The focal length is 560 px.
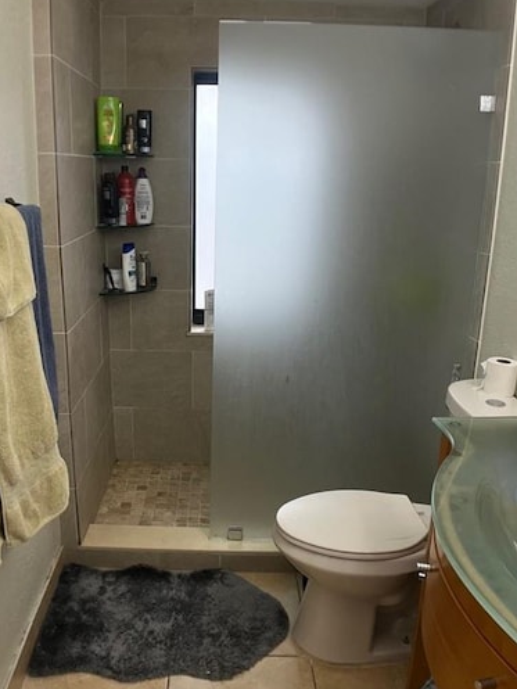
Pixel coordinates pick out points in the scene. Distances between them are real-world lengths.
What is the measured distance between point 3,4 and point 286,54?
854 mm

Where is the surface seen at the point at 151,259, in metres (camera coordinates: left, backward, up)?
(0.51, -2.64, 0.40)

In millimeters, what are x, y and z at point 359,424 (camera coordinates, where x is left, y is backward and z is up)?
(-381, -2200, -305)

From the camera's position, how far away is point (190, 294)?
2.70 meters

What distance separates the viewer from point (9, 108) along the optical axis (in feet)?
4.89

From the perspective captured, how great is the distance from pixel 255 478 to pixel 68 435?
739 millimetres

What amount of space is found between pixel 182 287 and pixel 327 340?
90cm

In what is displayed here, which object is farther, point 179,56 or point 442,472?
point 179,56

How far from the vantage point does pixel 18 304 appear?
1.21 m

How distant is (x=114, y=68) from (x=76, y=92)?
479 millimetres

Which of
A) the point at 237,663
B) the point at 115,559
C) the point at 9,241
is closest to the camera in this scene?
the point at 9,241

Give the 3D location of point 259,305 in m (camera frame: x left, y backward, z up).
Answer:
(0.00, -2.03, 0.14)

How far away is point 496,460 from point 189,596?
1295 millimetres

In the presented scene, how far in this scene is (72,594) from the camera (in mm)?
2045

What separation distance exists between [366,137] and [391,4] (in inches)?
33.9

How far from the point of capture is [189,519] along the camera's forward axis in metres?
2.46

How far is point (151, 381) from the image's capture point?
2.80 m

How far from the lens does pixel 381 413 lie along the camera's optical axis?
7.19ft

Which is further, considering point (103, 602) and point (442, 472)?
point (103, 602)

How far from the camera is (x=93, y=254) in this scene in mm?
2345

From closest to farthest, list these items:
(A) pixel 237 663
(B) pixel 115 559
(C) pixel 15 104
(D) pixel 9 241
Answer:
(D) pixel 9 241
(C) pixel 15 104
(A) pixel 237 663
(B) pixel 115 559

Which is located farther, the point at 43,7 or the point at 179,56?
the point at 179,56

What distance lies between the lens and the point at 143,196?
2467 mm
